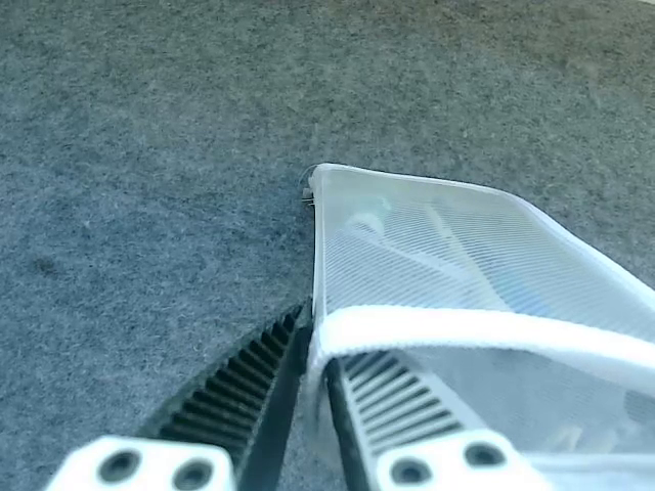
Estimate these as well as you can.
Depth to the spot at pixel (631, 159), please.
32.0 centimetres, roughly.
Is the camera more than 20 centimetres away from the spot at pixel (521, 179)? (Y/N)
Y.
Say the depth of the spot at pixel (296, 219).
About 28.5 centimetres.
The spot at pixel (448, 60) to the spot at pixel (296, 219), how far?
They're about 17.4 centimetres apart.
